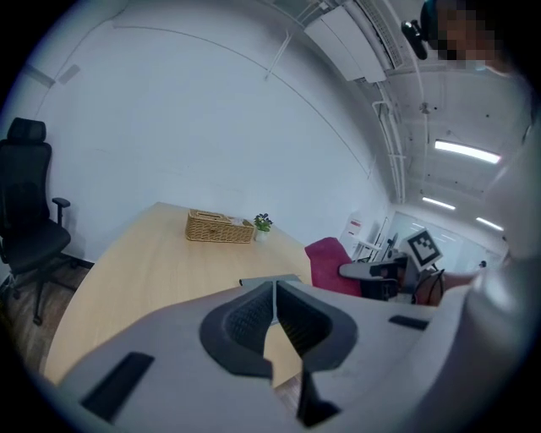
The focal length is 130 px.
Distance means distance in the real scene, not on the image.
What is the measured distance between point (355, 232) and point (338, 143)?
1.611 meters

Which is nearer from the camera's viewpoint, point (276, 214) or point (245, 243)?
point (245, 243)

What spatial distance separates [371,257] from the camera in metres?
3.143

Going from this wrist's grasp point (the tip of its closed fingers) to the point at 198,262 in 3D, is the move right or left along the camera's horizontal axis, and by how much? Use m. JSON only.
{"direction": "left", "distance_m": 0.233}

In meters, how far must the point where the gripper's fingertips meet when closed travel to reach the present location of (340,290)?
0.181

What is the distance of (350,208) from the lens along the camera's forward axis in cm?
219.1

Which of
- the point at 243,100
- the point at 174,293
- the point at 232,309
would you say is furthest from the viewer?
the point at 243,100

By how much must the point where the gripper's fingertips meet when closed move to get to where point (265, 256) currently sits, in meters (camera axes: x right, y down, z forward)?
(-0.035, 0.126, 0.444)

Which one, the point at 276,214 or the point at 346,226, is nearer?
the point at 276,214

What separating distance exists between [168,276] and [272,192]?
1.110 metres

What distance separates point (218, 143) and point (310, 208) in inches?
49.98

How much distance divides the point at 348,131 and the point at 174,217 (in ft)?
8.167

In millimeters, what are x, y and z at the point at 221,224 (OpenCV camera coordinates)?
(-207, 33, 514)

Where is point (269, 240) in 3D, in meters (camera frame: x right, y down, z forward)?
(-0.012, 0.151, 0.793)

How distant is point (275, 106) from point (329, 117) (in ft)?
2.851

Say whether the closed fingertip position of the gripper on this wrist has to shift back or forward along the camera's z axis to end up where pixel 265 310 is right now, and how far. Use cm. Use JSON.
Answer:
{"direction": "back", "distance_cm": 2.2}

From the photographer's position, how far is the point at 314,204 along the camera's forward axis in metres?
1.616

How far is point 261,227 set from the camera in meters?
0.667

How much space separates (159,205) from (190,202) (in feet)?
0.779

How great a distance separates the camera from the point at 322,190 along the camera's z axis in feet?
5.370

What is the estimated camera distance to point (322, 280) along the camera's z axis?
8.95 inches

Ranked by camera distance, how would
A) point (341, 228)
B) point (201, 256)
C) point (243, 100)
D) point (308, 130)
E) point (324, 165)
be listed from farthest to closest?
point (341, 228)
point (324, 165)
point (308, 130)
point (243, 100)
point (201, 256)

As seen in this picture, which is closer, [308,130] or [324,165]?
[308,130]

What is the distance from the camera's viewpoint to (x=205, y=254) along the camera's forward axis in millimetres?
411

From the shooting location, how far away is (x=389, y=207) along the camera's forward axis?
12.772ft

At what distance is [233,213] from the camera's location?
110.1cm

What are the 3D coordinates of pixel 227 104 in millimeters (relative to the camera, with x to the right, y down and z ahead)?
(-351, -912, 803)
